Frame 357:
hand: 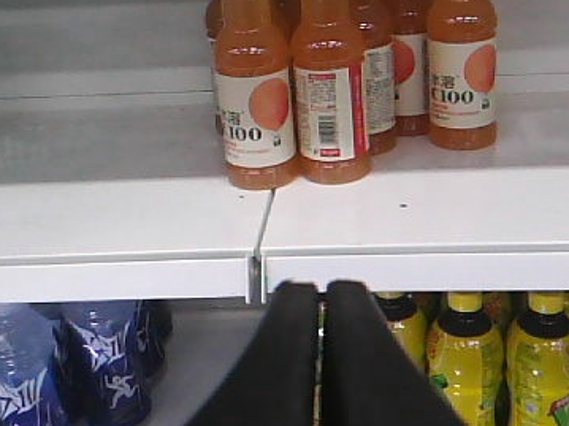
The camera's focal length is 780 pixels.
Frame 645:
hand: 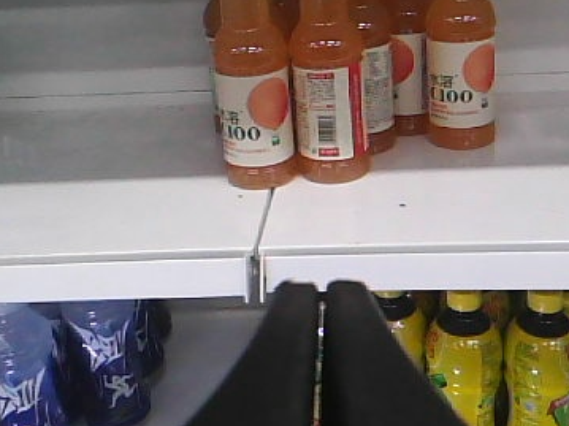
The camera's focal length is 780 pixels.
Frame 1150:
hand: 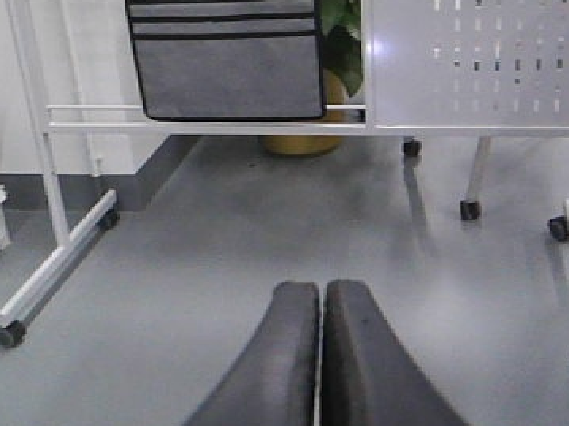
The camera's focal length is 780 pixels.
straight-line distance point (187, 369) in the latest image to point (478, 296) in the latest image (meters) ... 0.645
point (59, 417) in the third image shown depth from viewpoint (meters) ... 1.534
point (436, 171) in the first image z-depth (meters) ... 0.682
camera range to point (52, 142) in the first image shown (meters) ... 0.825
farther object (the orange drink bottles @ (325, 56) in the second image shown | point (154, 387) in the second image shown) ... point (154, 387) in the second image shown
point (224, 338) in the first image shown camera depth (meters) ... 0.997
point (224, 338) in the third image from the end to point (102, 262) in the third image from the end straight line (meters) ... 0.419
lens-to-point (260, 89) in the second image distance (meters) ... 0.641
